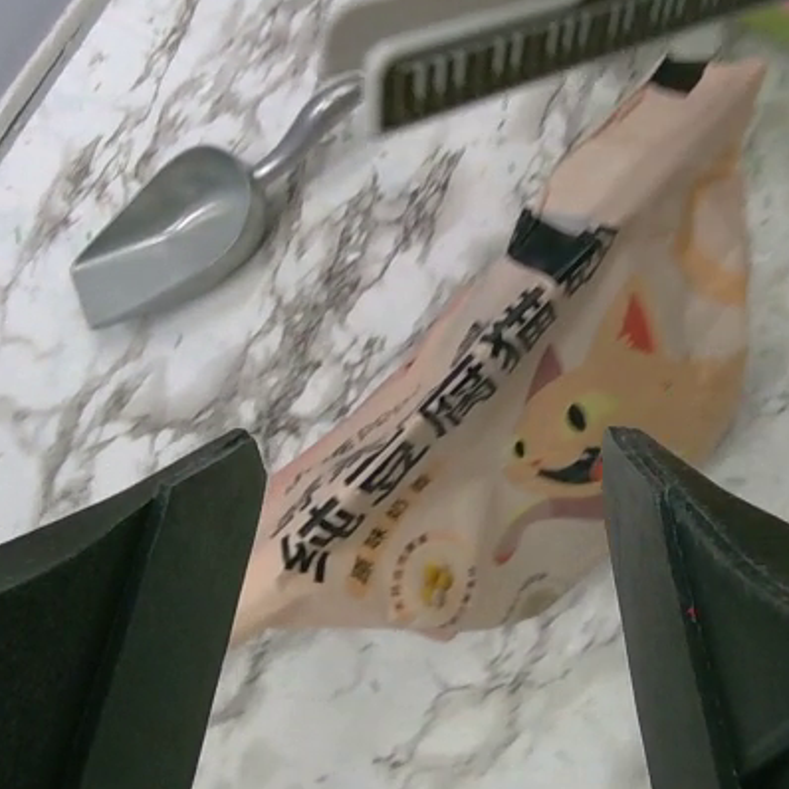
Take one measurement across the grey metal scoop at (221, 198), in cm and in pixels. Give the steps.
Actual size ≈ 7.5 cm
Edge pixels: (179, 156), (262, 239)
Size in pixels = √((262 - 179)² + (239 - 156)²) = 117 px
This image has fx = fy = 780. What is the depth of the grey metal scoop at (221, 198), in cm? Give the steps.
Depth = focal length · actual size / size in pixels = 780 · 7.5 / 117 = 50.0 cm
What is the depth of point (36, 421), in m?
0.512
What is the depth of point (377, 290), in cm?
45.8
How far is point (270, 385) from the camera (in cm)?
46.5
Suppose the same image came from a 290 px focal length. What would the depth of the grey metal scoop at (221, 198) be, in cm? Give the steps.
Depth = focal length · actual size / size in pixels = 290 · 7.5 / 117 = 18.6 cm
